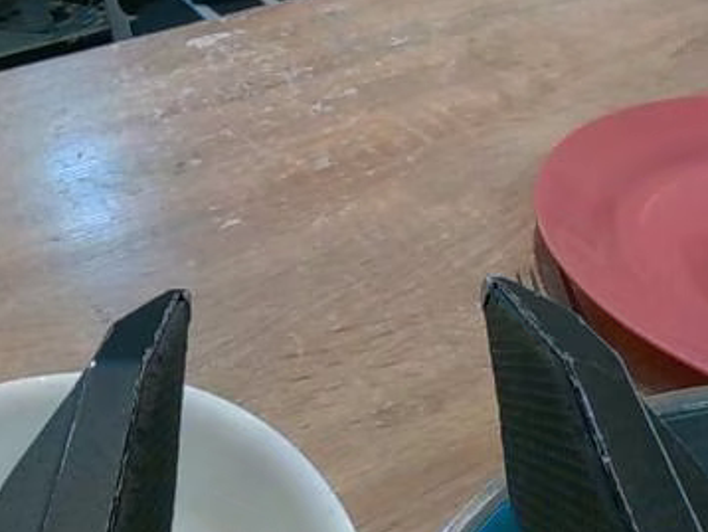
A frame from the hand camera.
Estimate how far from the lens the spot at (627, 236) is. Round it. 32 centimetres
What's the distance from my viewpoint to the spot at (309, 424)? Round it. 26 centimetres
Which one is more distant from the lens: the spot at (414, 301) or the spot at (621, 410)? the spot at (414, 301)
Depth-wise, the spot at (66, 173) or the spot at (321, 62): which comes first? the spot at (66, 173)
